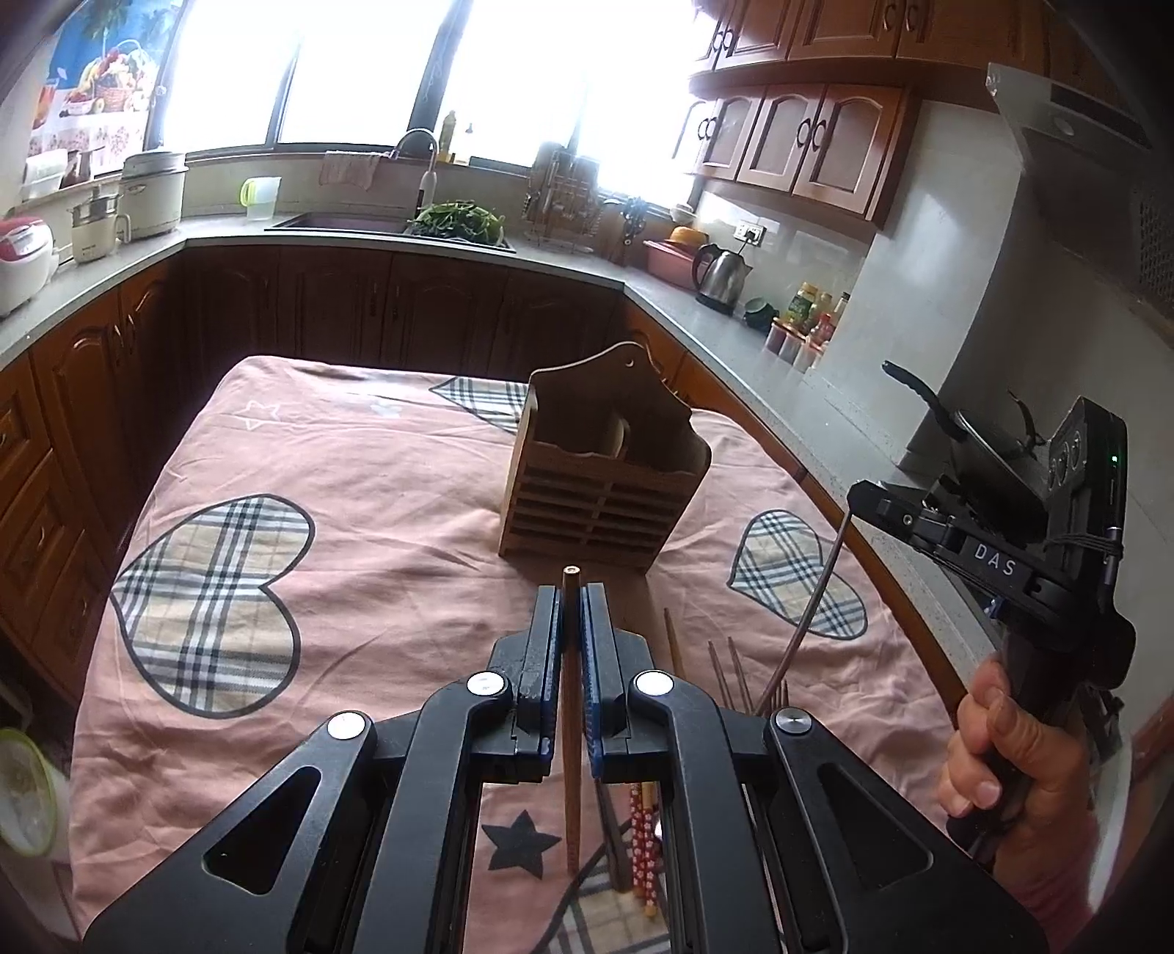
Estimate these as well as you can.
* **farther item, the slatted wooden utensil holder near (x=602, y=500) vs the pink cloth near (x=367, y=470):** the pink cloth
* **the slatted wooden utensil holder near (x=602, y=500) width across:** 6 inches
